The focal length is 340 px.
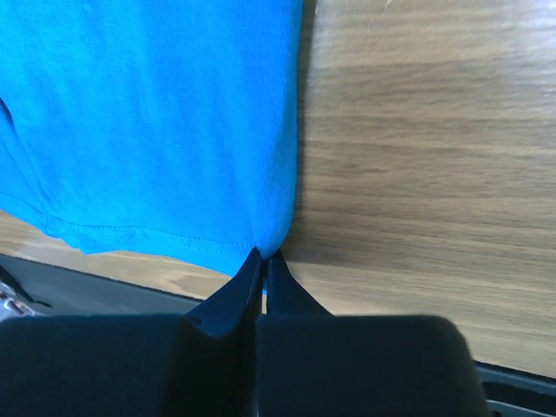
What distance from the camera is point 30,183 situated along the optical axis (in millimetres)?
164

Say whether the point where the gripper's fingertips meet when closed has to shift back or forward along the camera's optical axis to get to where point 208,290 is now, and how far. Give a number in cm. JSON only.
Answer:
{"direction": "forward", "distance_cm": 5.1}

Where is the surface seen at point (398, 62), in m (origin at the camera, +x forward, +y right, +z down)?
(0.076, 0.027, -0.033)

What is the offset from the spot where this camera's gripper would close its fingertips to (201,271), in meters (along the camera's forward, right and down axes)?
(0.036, -0.037, 0.014)

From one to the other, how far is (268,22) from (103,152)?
89 mm

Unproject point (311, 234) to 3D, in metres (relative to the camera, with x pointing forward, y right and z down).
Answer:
(0.131, 0.012, 0.009)

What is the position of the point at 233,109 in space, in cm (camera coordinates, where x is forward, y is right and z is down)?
(9.7, -1.3, -2.9)

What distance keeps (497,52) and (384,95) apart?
24mm

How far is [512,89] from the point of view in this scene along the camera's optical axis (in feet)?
0.24

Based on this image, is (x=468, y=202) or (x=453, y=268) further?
(x=453, y=268)

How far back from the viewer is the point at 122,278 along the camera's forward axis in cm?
23.5

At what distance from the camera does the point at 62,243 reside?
22.6 centimetres

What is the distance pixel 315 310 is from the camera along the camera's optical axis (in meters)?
0.08

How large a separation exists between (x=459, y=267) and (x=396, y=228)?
0.03m

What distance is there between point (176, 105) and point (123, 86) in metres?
0.02

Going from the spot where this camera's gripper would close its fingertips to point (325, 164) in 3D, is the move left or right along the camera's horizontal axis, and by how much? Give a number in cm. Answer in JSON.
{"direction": "right", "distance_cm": 2.0}

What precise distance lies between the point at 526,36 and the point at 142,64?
0.09 m

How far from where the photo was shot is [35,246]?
0.25 m

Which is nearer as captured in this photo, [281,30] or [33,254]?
[281,30]

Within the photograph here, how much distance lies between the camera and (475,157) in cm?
8.7

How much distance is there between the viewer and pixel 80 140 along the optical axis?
0.13m

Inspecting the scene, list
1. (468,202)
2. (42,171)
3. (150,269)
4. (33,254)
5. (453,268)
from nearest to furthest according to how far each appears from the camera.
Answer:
(468,202) < (453,268) < (42,171) < (150,269) < (33,254)

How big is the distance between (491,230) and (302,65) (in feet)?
0.24

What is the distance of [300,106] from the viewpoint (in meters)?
0.09

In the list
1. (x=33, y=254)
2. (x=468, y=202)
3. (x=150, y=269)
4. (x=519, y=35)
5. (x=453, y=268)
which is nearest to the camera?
(x=519, y=35)

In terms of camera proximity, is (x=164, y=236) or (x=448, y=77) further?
(x=164, y=236)

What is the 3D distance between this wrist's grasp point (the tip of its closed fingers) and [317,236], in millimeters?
29
